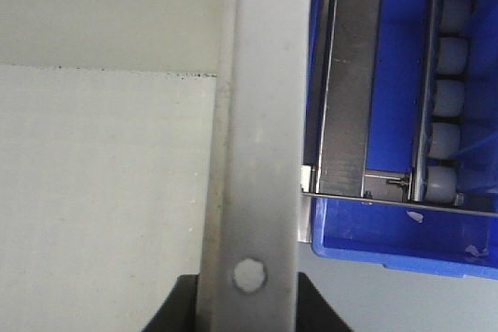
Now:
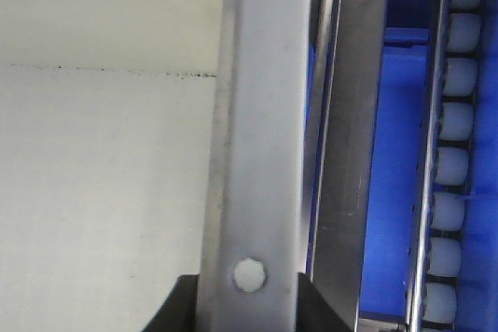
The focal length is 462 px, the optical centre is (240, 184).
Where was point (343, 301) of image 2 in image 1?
[354, 127]
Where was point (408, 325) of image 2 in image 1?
[414, 168]
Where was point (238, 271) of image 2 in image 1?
moved
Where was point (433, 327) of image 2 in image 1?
[438, 164]
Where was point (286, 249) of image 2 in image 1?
moved
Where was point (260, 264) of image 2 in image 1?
moved
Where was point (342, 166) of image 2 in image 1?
[354, 3]
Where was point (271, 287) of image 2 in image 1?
moved
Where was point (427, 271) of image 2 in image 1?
[433, 113]
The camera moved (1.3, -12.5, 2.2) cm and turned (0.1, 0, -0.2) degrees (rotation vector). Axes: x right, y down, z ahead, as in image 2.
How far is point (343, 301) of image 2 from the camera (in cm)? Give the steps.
In image 1: (354, 127)
Lens distortion: small
Without the rotation = (354, 127) rotated by (-0.1, 0, 0.2) degrees = (354, 128)
Parallax in y = 128 - 301 = -173 px
Pixels from centre = 128 - 184 = -56 px
Depth = (focal length * move down - pixels from centre * move ahead) / parallax = (462 * (-12.5) - (-56) * 2.2) / (-173) = (-5775 - (-123.2)) / (-173) = -5651.8 / (-173) = 32.7 cm
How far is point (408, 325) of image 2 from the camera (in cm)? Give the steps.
In image 1: (414, 168)
Lens distortion: small
Without the rotation = (414, 168) rotated by (-0.1, 0, 0.2) degrees = (414, 169)
Parallax in y = 169 - 325 = -156 px
Pixels from centre = 169 - 184 = -15 px
Depth = (focal length * move down - pixels from centre * move ahead) / parallax = (462 * (-12.5) - (-15) * 2.2) / (-156) = (-5775 - (-33)) / (-156) = -5742 / (-156) = 36.8 cm
